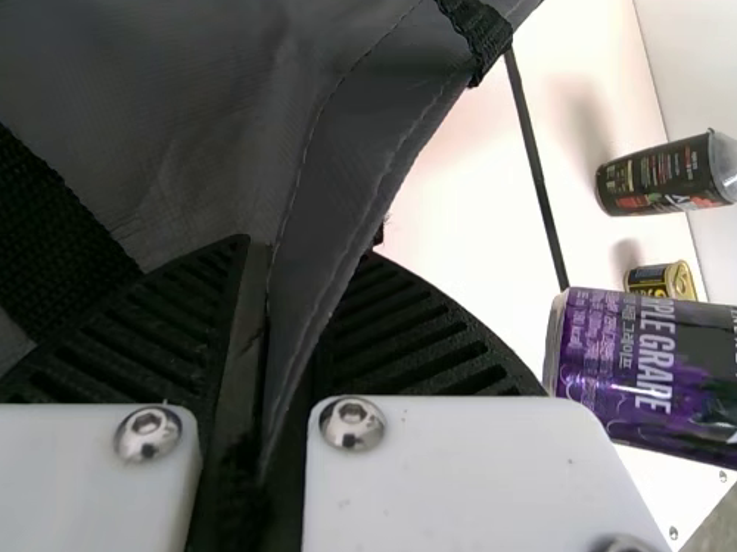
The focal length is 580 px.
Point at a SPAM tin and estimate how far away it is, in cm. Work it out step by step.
Position in the image: (661, 281)
Edges: (626, 274), (693, 280)
Apparent span = √((693 − 626)² + (280 − 274)²) = 67 px
Actual span ≈ 6.9 cm
Distance from the camera = focal length × actual span / apparent span = 580 × 6.9 / 67 = 59.7 cm
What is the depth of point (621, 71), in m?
0.70
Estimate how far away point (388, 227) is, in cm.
44.6
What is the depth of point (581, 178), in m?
0.61
